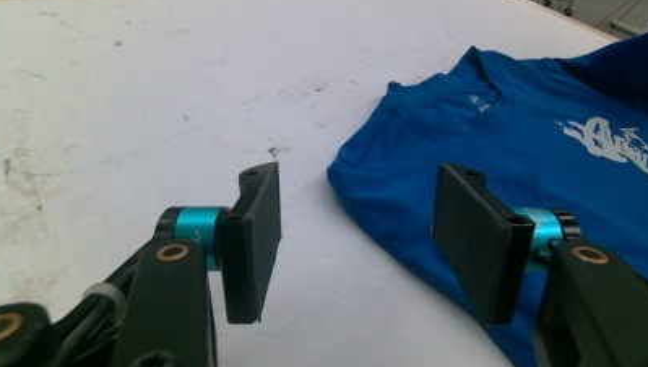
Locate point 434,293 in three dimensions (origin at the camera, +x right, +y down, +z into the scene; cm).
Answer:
(5.0, 4.9, 15.7)

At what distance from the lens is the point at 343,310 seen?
144 mm

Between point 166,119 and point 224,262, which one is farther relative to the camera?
point 166,119

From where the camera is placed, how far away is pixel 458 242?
95 millimetres

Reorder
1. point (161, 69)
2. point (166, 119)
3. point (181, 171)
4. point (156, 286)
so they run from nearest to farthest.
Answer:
point (156, 286)
point (181, 171)
point (166, 119)
point (161, 69)

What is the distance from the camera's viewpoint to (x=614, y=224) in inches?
7.83

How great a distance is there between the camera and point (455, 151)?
0.23m

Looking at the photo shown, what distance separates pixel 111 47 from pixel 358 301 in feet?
0.80

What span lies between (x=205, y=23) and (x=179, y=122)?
0.458 feet

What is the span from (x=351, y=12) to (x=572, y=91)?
0.23 metres

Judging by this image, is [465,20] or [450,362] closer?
[450,362]

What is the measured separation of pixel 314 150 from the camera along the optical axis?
0.21 m

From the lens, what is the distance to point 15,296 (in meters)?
0.12

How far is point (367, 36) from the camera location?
0.34m

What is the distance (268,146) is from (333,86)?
8.8 cm

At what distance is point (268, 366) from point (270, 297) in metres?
0.03

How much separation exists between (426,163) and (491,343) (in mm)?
106

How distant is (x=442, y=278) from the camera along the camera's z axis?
0.508 feet

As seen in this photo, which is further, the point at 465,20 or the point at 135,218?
the point at 465,20

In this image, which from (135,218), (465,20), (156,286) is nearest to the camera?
(156,286)

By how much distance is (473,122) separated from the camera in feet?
0.83

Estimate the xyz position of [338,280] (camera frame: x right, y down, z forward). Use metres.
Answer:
(0.006, 0.042, 0.153)

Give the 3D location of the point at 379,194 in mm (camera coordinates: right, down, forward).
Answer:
(27, 5, 173)
